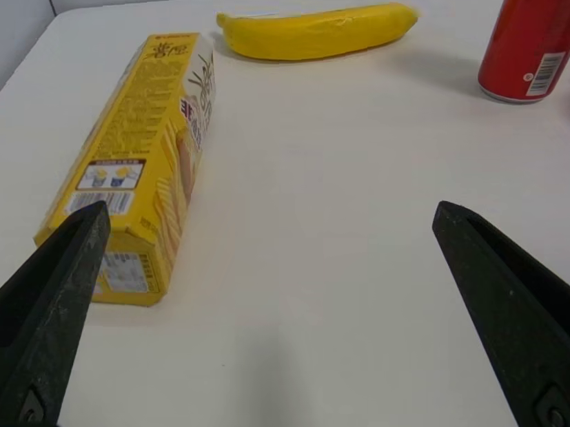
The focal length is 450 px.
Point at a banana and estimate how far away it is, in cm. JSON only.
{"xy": [318, 31], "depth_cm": 40.4}
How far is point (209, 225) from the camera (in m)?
0.28
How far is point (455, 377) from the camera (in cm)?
20.4
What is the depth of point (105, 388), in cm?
21.5
